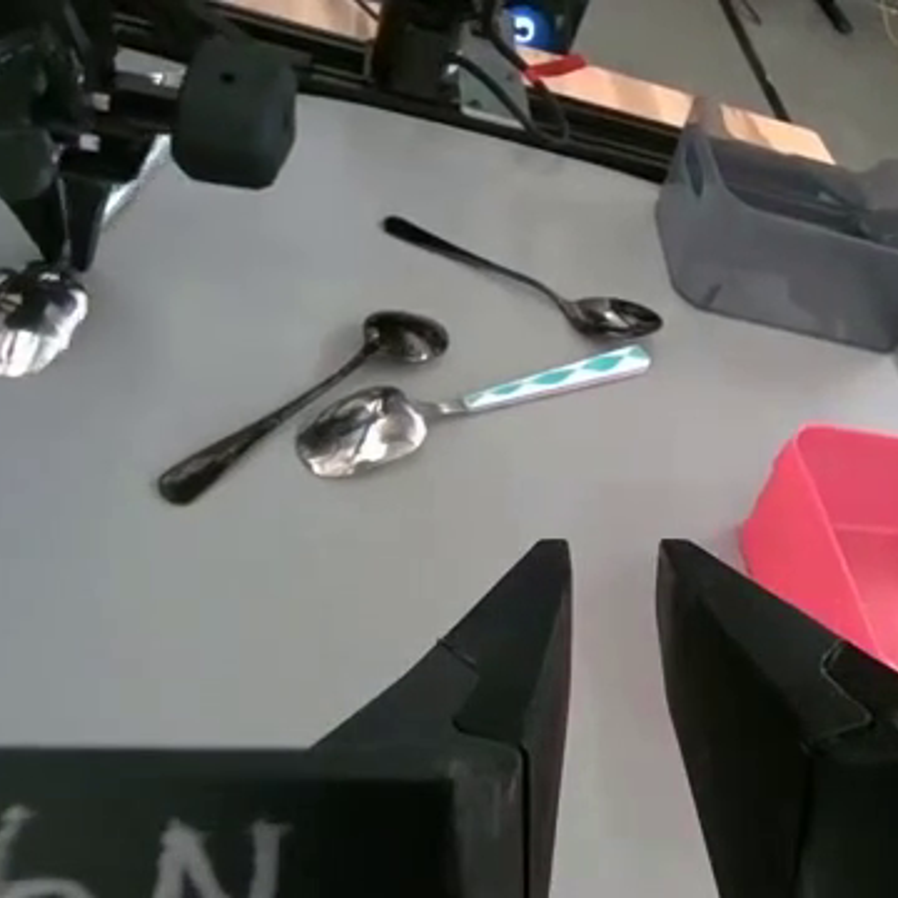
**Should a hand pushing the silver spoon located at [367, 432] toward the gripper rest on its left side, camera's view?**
Yes.

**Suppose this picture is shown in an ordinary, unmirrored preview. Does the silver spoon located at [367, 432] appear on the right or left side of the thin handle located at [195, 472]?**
Right.

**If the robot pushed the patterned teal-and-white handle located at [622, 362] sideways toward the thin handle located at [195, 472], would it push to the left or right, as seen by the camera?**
Left.

